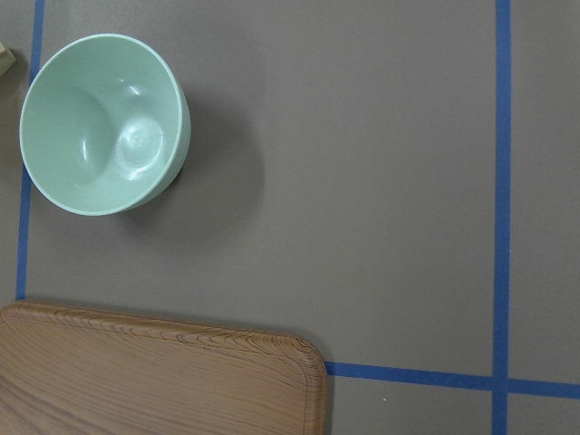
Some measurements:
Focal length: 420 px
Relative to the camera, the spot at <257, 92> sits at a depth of 342 millimetres.
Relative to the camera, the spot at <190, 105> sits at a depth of 354 millimetres.
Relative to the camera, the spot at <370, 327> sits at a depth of 312 millimetres.
